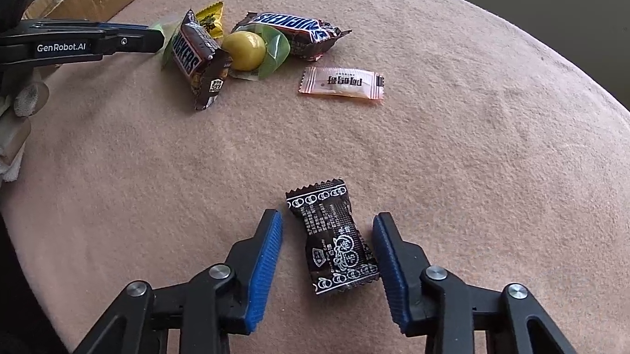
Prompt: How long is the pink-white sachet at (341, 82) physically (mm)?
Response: 51

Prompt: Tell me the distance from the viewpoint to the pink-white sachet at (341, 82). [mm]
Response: 163

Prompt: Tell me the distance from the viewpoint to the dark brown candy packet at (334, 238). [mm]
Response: 112

